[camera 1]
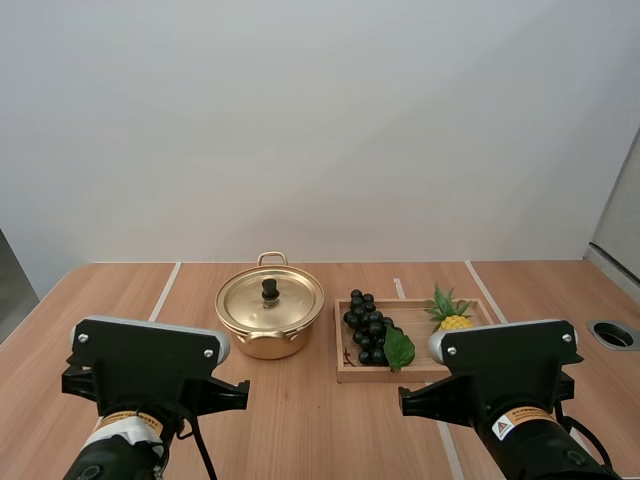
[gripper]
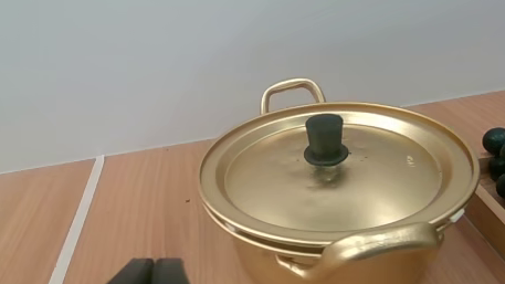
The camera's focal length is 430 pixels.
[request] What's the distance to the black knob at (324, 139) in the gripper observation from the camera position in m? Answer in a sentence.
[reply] The black knob at (324, 139) in the gripper observation has a depth from the camera of 0.261m.
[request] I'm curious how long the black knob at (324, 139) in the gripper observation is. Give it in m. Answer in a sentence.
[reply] The overall length of the black knob at (324, 139) in the gripper observation works out to 0.032m.
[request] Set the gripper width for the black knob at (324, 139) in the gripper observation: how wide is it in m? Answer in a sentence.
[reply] The estimated width of the black knob at (324, 139) in the gripper observation is 0.021m.
